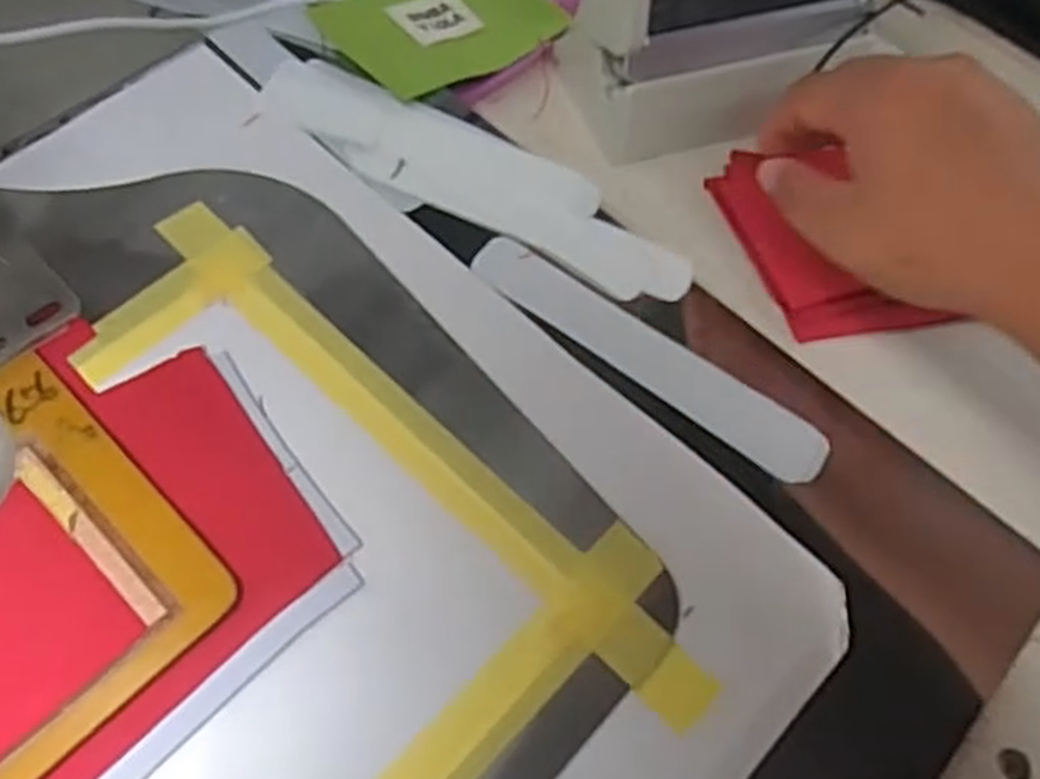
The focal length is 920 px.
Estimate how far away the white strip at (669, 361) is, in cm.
40.3
